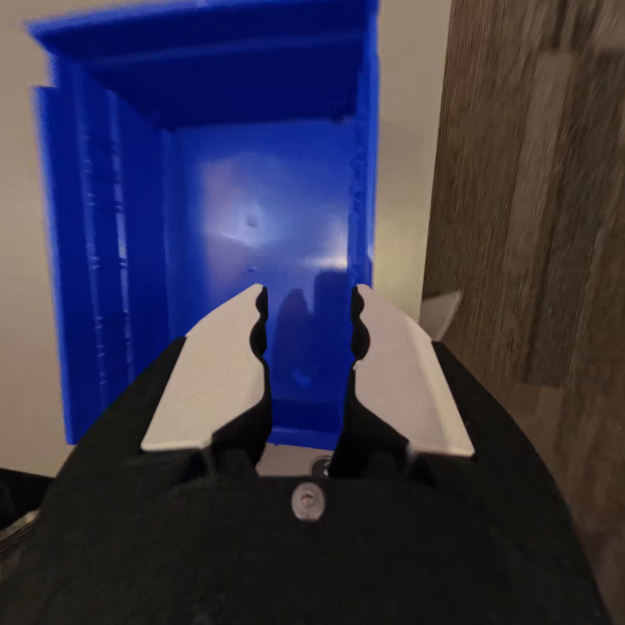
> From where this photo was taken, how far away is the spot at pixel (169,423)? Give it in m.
I'd say 0.066m.
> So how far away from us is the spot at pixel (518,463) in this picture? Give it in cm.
Close to 6.0cm.
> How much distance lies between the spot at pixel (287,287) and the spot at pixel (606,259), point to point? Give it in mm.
It comes to 1120mm.
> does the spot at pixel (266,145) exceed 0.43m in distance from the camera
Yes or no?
No
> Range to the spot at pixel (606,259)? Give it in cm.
Close to 87.2cm.
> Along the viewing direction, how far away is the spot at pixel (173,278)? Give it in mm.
It's roughly 283mm from the lens.
